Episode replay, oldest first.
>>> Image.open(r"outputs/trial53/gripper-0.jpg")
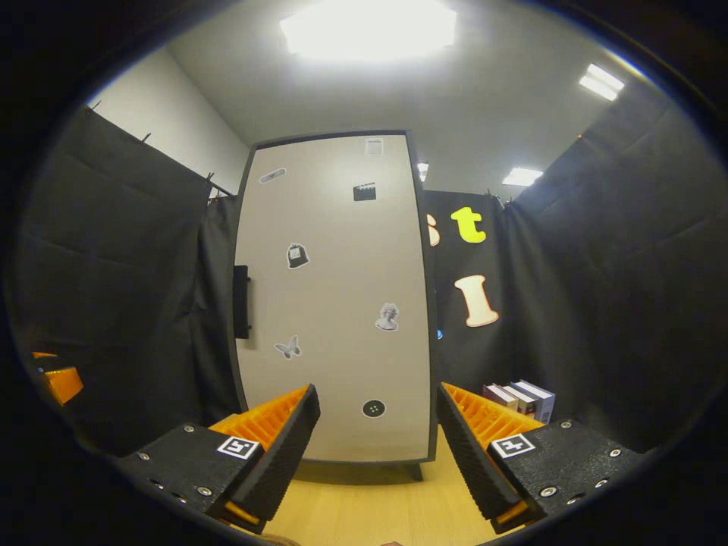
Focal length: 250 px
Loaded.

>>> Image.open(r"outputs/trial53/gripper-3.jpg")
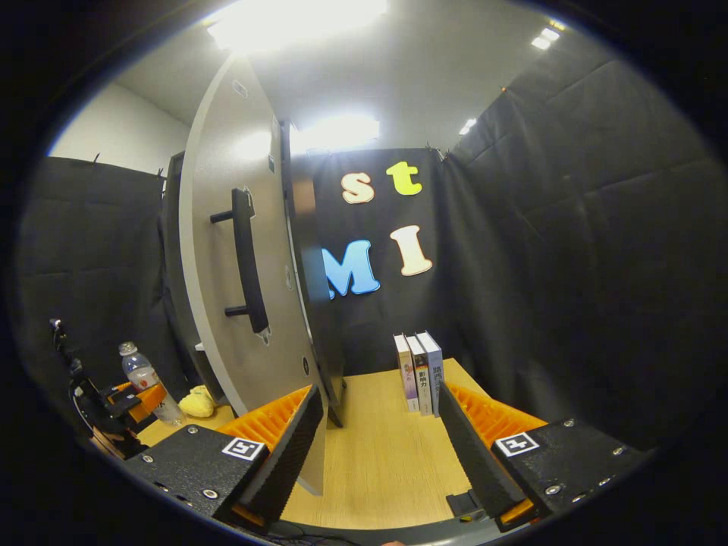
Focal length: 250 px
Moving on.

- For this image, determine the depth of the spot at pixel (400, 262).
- 113.7 cm
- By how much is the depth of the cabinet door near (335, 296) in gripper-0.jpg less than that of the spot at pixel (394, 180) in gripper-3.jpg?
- 85.1 cm
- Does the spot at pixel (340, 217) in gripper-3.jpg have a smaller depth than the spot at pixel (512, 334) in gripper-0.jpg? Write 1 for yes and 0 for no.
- 0
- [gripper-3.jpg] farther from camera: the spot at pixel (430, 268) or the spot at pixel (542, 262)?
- the spot at pixel (430, 268)
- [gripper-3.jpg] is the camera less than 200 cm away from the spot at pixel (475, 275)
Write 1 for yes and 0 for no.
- 1
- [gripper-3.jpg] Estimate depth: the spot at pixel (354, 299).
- 109.2 cm
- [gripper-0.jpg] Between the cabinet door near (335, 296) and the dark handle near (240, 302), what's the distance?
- 17.1 cm
